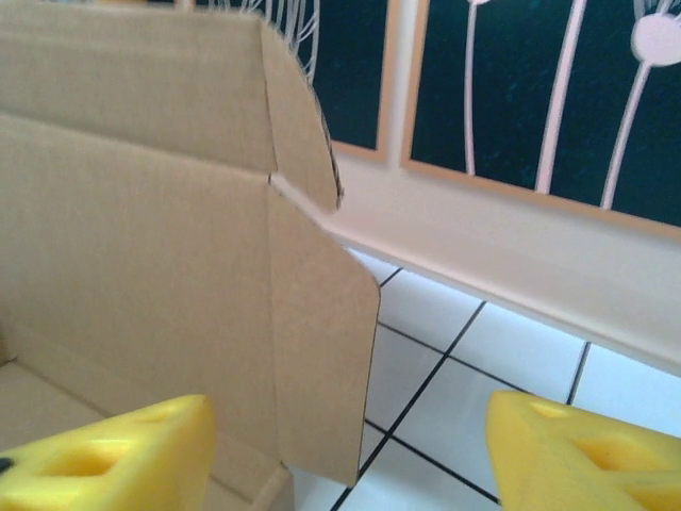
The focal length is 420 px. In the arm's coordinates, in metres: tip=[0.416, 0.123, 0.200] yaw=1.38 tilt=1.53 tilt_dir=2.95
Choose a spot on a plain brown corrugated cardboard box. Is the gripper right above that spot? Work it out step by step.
Plain brown corrugated cardboard box: pixel (164, 276)
Going straight down, the gripper lands: below the picture
Offset right in the picture ~ -0.083 m
Offset up in the picture ~ 0.101 m
Picture right, in the arm's axes = (cos(yaw), sin(yaw)) = (cos(1.38), sin(1.38)) = (0.190, 0.982)
Picture up, in the arm's axes = (-sin(yaw), cos(yaw)) = (-0.982, 0.190)
Move = offset right * picture right + offset up * picture up = -0.083 * (0.190, 0.982) + 0.101 * (-0.982, 0.190) = (-0.115, -0.062) m
Goal = tip + move = (0.416, 0.123) + (-0.115, -0.062) = (0.301, 0.061) m
Distance to move = sqrt((-0.115)**2 + (-0.062)**2) = 0.131 m
Lined up (within 0.02 m)? 0.131 >= 0.02, so no
